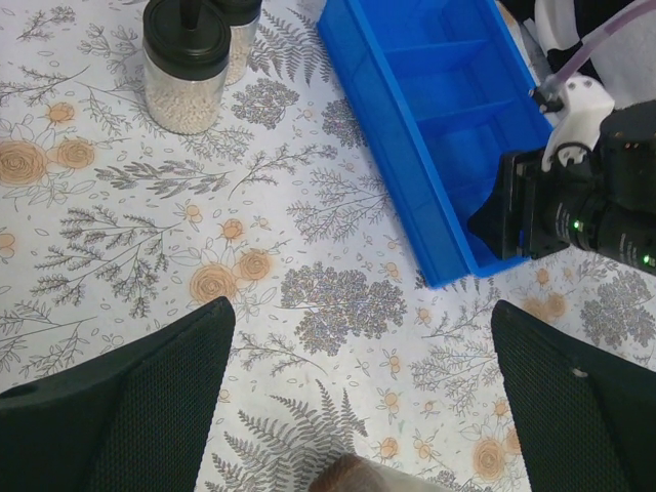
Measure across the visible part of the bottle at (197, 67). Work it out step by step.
Actual size ≈ 6.1 cm
Opposite edges: (145, 67), (227, 67)
Size in pixels = 227 − 145 = 82 px
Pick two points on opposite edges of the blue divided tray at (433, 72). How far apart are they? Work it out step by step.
Actual size ≈ 20.3 cm
Opposite edges: (373, 153), (533, 84)
Size in pixels = √((533 − 373)² + (153 − 84)²) = 174 px
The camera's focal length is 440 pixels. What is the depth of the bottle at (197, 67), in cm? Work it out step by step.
Distance = focal length × actual size ÷ size in pixels = 440 × 6.1 ÷ 82 = 32.7 cm
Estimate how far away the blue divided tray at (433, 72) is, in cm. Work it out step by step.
Distance = focal length × actual size ÷ size in pixels = 440 × 20.3 ÷ 174 = 51.3 cm
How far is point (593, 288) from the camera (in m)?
0.581
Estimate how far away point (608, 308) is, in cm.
58.3
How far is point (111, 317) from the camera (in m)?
0.349
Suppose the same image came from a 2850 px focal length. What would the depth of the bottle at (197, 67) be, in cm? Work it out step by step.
Distance = focal length × actual size ÷ size in pixels = 2850 × 6.1 ÷ 82 = 212.0 cm
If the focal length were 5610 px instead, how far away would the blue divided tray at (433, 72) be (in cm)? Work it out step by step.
Distance = focal length × actual size ÷ size in pixels = 5610 × 20.3 ÷ 174 = 654.5 cm
